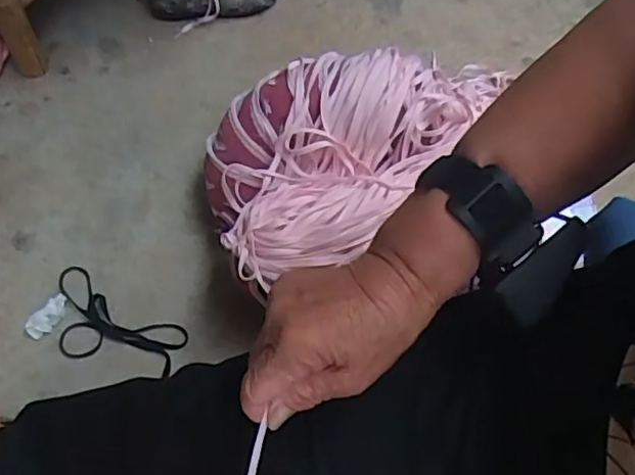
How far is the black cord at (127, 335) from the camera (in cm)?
79.6
